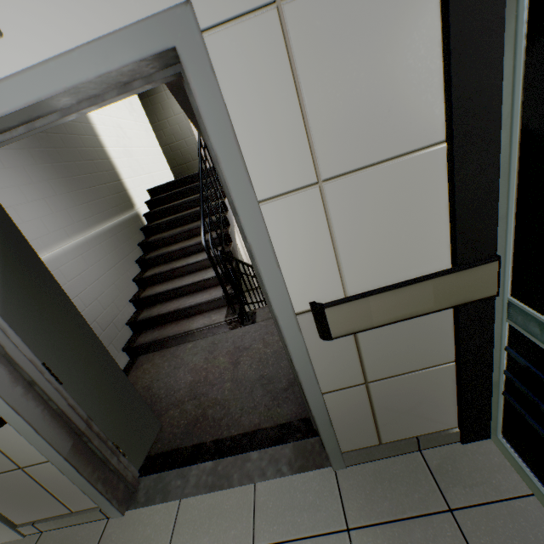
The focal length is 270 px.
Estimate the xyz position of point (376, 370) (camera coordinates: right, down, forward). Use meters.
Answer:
(0.51, 0.48, 1.32)

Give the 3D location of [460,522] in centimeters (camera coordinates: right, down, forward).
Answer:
(87, 116, 126)

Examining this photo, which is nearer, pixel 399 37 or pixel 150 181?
pixel 399 37

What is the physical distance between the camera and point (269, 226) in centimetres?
101

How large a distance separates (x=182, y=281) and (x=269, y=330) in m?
1.48

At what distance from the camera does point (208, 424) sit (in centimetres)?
217

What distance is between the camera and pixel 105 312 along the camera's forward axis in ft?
10.6

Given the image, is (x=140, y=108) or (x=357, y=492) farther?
(x=140, y=108)

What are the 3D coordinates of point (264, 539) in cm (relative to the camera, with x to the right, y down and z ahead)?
(-4, 140, 143)

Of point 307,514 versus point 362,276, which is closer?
point 362,276

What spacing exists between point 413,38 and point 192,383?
9.25 feet

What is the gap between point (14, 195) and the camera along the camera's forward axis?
255 cm

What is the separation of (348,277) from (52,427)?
5.77ft

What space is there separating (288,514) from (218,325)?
2009 millimetres

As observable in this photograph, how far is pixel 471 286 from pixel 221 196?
4.00 m

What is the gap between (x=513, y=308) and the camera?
1.07 metres

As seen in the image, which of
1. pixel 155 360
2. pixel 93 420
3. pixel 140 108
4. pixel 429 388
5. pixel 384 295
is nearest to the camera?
pixel 384 295

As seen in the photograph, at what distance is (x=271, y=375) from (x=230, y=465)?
0.76m

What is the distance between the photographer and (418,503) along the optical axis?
136cm

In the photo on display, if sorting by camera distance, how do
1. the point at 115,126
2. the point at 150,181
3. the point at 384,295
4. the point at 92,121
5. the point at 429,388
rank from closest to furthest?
the point at 384,295 < the point at 429,388 < the point at 92,121 < the point at 115,126 < the point at 150,181

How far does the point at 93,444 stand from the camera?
5.43ft

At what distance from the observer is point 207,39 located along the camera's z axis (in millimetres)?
778

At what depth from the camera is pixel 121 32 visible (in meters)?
0.75
